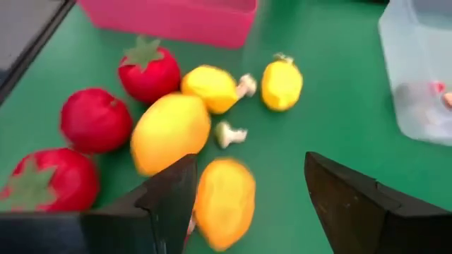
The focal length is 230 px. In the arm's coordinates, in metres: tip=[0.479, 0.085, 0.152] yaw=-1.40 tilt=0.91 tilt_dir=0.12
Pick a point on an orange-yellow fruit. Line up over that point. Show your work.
Orange-yellow fruit: at (224, 201)
Going straight down, the gripper lands at: (230, 212)
Gap right in the image ≈ -0.005 m
Gap up in the image ≈ 0.008 m
Image right, in the arm's axes = (cos(yaw), sin(yaw)) = (cos(-1.40), sin(-1.40)) = (0.170, -0.985)
Image up, in the arm's axes = (-sin(yaw), cos(yaw)) = (0.985, 0.170)
Move = gap right * image right + gap up * image up = -0.005 * (0.170, -0.985) + 0.008 * (0.985, 0.170) = (0.007, 0.006) m
Target = tip + move = (0.479, 0.085) + (0.007, 0.006) = (0.486, 0.091) m
Distance to move = sqrt(0.007^2 + 0.006^2) = 0.009 m
Lined up before moving (within 0.02 m)? 0.009 < 0.02, so yes
